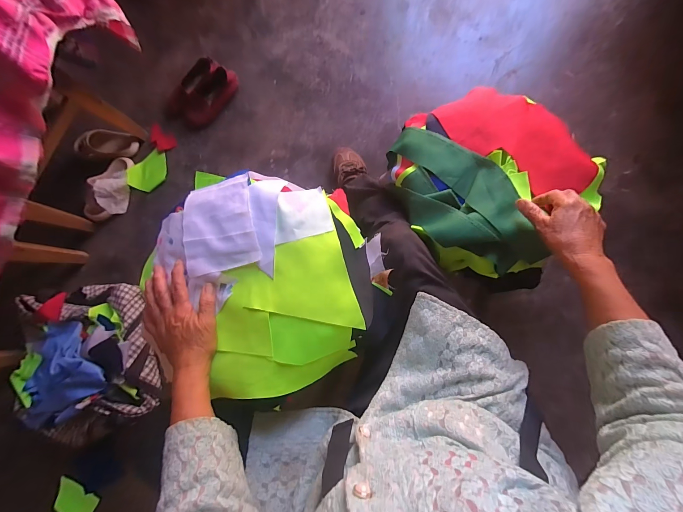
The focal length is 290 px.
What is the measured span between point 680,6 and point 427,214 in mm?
1211

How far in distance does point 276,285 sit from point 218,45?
38.74 inches

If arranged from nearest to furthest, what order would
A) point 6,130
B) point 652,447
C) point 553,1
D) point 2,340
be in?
point 652,447 < point 6,130 < point 2,340 < point 553,1

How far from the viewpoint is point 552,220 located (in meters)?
0.411

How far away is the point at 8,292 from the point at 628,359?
4.094 ft

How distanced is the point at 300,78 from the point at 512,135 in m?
0.727

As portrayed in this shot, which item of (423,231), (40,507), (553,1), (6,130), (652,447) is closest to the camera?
(652,447)

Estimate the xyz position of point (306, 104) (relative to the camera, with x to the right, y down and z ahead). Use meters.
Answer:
(-0.113, -0.485, 0.944)

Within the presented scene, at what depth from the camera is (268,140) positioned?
94.4cm

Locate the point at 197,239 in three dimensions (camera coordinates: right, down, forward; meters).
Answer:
(-0.215, -0.025, 0.438)

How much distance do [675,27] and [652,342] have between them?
49.88 inches

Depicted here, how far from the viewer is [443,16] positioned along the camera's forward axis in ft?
3.102

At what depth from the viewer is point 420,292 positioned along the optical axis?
0.447 meters

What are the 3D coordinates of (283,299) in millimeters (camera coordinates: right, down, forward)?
(-81, 61, 413)

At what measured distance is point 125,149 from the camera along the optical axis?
37.72 inches

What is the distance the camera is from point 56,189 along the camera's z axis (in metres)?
1.077

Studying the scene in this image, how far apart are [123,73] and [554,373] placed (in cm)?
153.1

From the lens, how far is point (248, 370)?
0.404 m

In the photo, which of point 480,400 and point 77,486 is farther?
point 77,486

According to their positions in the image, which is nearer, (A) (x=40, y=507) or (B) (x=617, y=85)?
(B) (x=617, y=85)

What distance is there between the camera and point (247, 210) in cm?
43.5

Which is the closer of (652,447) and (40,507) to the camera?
(652,447)

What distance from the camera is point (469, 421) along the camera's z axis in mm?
347
